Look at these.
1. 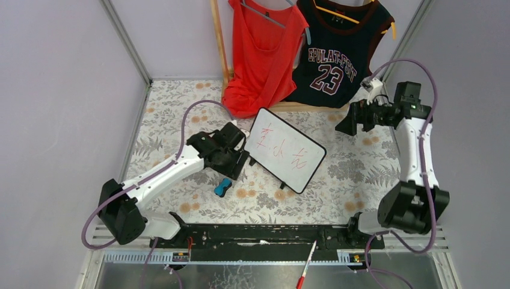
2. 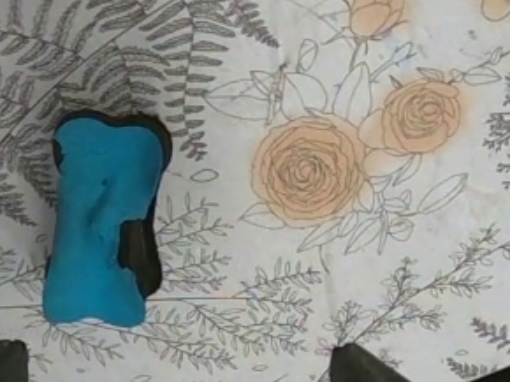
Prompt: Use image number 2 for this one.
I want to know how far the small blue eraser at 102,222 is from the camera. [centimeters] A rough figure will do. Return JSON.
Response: {"answer_cm": 24}

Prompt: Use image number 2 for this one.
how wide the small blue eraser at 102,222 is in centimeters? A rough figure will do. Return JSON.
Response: {"answer_cm": 3}

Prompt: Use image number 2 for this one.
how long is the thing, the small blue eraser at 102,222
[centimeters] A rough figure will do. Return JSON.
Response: {"answer_cm": 7}

